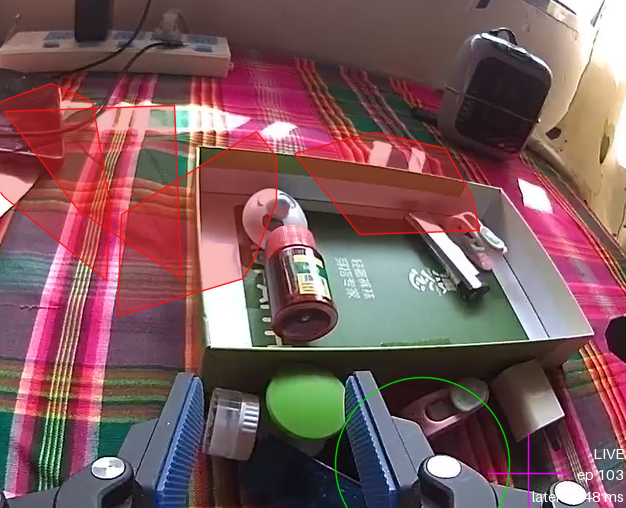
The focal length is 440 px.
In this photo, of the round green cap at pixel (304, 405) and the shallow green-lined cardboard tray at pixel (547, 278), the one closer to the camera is the round green cap.
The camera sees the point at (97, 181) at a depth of 26 centimetres.
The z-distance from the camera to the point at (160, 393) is 17 centimetres.
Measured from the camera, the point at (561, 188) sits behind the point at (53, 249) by 29 centimetres.
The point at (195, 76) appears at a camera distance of 42 centimetres.
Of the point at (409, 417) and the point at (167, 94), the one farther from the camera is the point at (167, 94).
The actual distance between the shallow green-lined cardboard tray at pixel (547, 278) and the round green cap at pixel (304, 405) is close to 22 centimetres.
